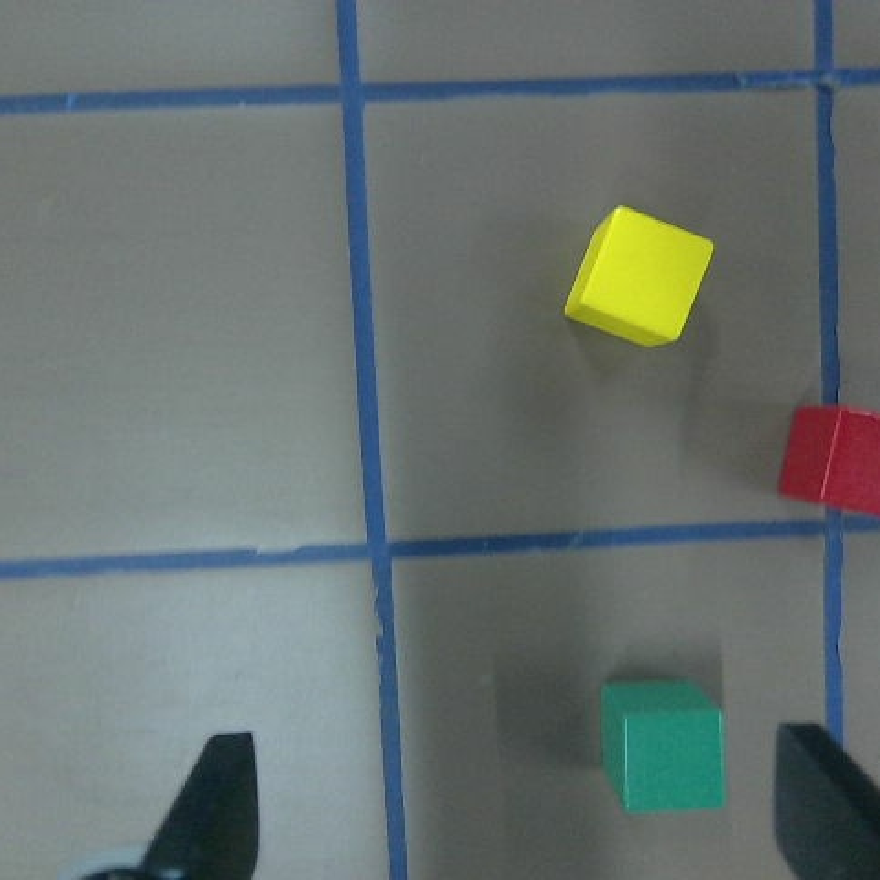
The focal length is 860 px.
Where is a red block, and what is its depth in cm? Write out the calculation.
Location: (855, 459)
Edges: (848, 508), (867, 410)
Size in the image = √((867 − 848)² + (508 − 410)²) = 100 px
True size ≈ 4.8 cm
Depth = focal length × true size ÷ size in the image = 860 × 4.8 ÷ 100 = 41.3 cm
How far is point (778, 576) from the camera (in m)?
0.463
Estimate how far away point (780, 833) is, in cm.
13.7
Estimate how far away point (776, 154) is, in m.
0.443
